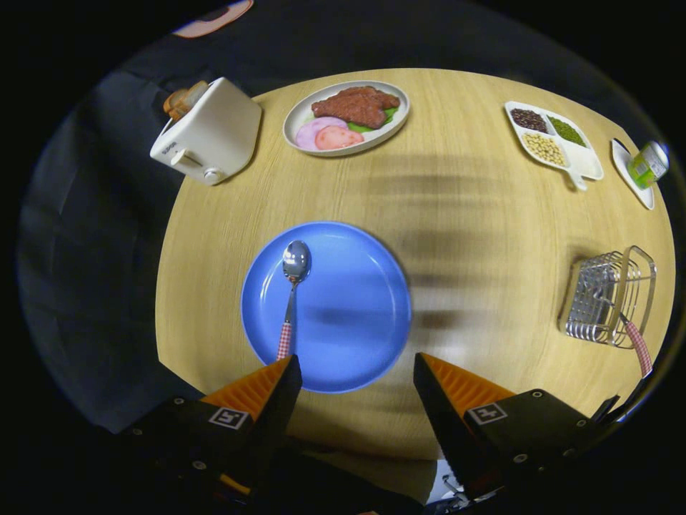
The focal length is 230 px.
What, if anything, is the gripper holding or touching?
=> The gripper's jaws are open and don't appear to be holding anything.
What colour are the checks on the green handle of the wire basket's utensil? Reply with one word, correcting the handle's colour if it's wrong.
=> Red
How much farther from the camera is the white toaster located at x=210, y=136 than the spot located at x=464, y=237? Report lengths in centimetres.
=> The white toaster located at x=210, y=136 is 4.1 cm farther back.
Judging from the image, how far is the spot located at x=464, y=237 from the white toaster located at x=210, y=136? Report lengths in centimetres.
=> Close to 38.4 cm.
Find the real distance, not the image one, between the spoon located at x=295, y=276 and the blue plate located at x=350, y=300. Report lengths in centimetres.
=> 7.5 cm
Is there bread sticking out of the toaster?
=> Yes, there is.
